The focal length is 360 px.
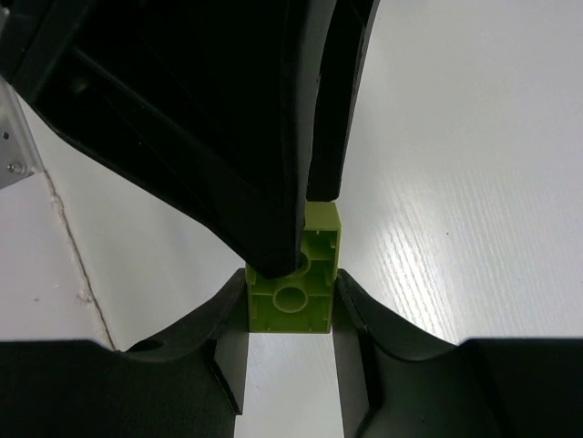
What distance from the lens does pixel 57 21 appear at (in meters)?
0.061

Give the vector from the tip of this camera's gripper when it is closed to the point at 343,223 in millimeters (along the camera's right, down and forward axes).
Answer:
(39, -22, 139)

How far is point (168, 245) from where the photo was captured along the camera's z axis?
1.036ft

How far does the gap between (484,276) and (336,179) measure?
198mm

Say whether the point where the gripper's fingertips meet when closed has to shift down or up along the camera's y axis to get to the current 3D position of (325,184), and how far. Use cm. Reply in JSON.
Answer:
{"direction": "up", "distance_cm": 3.6}

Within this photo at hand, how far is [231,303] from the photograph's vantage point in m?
0.102

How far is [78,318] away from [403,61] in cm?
36.3

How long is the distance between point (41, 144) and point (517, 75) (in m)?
0.401

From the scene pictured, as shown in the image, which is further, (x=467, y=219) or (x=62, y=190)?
(x=62, y=190)

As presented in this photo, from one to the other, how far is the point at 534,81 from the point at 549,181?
2.84 inches

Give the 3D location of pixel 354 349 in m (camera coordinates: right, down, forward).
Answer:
(0.014, 0.030, 0.087)

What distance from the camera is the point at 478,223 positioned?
10.66 inches

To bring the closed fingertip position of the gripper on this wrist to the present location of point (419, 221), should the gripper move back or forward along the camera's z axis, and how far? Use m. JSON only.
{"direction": "forward", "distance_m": 0.129}

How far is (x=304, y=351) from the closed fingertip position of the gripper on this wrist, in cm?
18.1

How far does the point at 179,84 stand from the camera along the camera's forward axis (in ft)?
0.249

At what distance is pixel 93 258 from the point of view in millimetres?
330

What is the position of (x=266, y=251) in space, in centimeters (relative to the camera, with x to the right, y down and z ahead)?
(-0.9, 0.8, 10.6)

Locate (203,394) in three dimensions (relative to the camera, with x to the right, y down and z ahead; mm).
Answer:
(-18, 32, 67)

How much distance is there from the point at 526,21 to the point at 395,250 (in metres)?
0.187

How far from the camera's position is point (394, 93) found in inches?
10.60

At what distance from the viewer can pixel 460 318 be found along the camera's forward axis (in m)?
0.282

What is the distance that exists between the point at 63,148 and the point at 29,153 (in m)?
0.034

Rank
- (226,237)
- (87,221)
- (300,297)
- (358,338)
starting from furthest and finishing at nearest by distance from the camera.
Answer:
(87,221)
(300,297)
(226,237)
(358,338)

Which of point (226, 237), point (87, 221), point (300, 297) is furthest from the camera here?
point (87, 221)

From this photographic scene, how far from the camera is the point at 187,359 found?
6.0 centimetres

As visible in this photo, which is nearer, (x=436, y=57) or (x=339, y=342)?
(x=339, y=342)

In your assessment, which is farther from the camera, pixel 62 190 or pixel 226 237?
pixel 62 190
